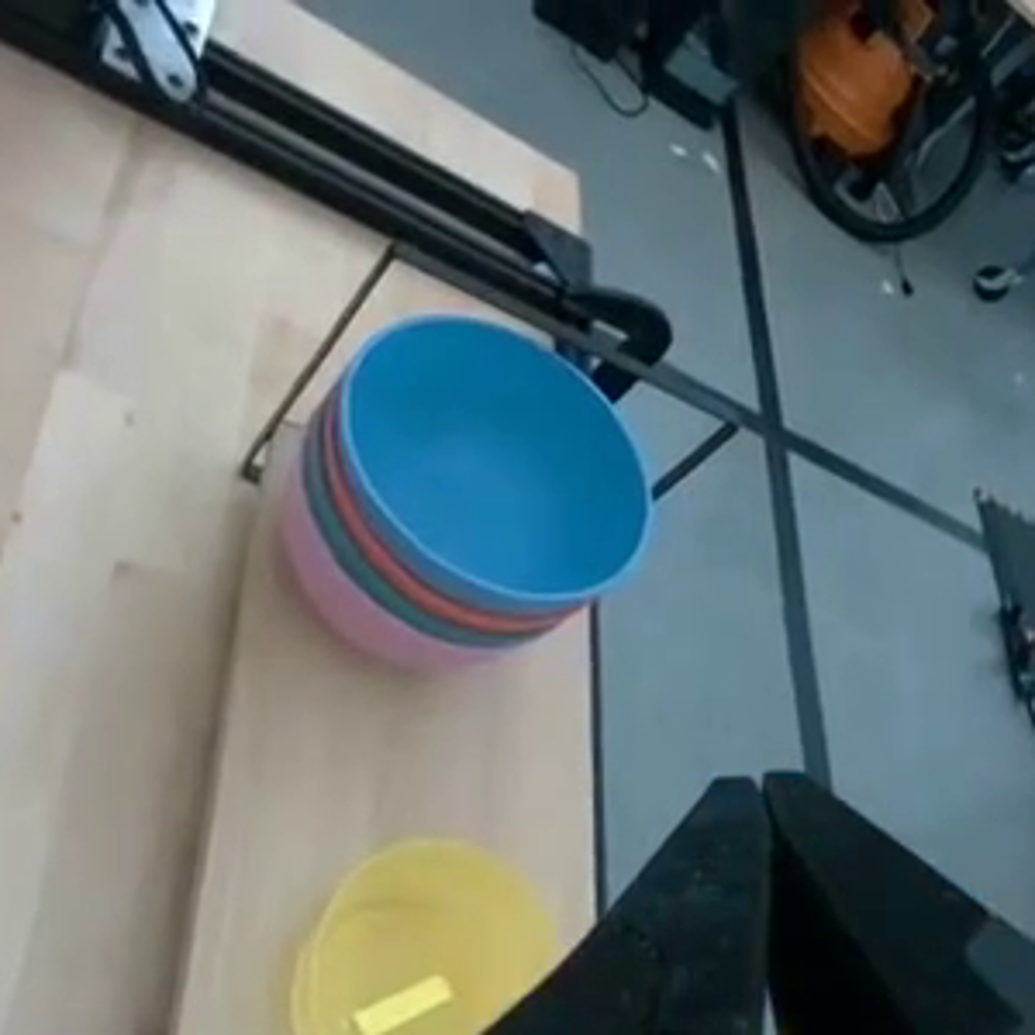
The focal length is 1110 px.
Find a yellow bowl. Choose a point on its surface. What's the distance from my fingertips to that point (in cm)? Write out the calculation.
Where the fingertips would meet: at (751, 818), depth: about 10.9 cm
Yellow bowl: at (426, 950), depth: about 49.1 cm
Ahead = object depth - fingertip depth = 49.1 - 10.9 = 38.2 cm
Right of the fingertips: about -10.7 cm
Down from the fingertips: about 12.4 cm
Total distance = sqrt(ahead^2 + right^2 + down^2) = sqrt(38.2^2 + (-10.7)^2 + 12.4^2) = 41.6 cm
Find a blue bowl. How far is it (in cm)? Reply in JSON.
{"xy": [495, 470], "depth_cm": 54.5}
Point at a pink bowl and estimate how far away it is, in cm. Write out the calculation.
Pixel: (374, 633)
Opposite edges: (276, 522), (450, 668)
Size in the image = sqrt((450 - 276)^2 + (668 - 522)^2) = 227 px
Real size: about 10.4 cm
Depth = focal length * real size / size in the image = 1110 * 10.4 / 227 = 50.9 cm
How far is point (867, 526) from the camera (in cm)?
262.0
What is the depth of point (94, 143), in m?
0.633
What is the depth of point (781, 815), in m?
0.094
